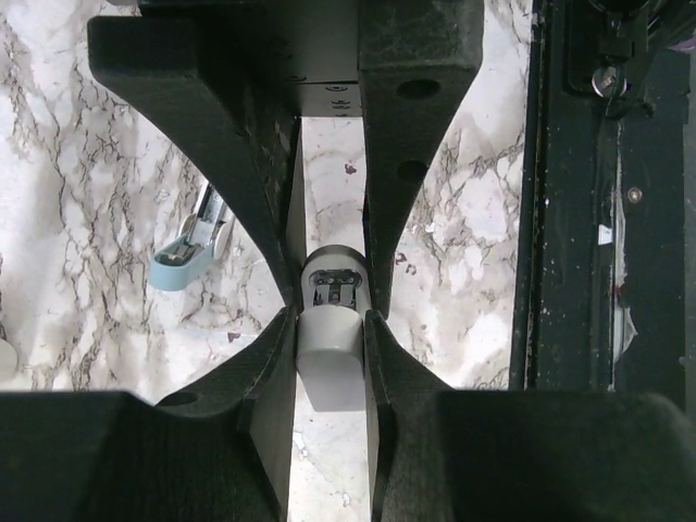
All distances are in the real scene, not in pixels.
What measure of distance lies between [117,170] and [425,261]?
24.0 cm

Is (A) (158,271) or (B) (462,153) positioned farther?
(B) (462,153)

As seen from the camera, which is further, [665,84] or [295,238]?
[665,84]

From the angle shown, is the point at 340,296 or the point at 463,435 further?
the point at 340,296

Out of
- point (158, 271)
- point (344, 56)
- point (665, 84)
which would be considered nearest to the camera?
point (344, 56)

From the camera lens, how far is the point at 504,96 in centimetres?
35.2

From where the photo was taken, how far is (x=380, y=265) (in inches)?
5.76

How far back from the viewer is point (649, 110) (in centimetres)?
36.1

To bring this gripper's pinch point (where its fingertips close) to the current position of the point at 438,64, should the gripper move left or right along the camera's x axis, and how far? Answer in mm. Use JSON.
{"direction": "right", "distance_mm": 21}

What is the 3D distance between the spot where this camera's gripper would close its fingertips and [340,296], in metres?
0.009

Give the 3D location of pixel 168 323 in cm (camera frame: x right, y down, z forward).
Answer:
(-13.1, 4.1, 30.3)

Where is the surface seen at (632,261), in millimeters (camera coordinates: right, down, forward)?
(229, -4, 344)

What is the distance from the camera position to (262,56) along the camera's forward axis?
0.325 ft

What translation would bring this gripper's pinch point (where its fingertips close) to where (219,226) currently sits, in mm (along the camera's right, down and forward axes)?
(-87, -47, 152)

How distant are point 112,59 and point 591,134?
0.380 metres

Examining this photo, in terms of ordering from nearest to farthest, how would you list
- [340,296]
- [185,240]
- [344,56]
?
1. [344,56]
2. [340,296]
3. [185,240]

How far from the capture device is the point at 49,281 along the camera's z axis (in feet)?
0.977

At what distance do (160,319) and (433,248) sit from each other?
0.208 m

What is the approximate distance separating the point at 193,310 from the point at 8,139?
0.183m

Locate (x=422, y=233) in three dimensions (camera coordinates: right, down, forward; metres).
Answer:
(0.055, -0.026, 0.331)

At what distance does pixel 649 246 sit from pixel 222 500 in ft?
1.284

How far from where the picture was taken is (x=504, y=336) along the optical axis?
0.329 m

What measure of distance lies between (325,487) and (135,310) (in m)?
0.185

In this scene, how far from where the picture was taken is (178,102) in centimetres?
8.5

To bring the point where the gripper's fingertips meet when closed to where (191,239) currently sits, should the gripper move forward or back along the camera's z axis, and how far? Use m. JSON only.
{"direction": "forward", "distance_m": 0.142}

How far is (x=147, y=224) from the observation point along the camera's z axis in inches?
12.19

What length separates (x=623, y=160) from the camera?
0.353 meters
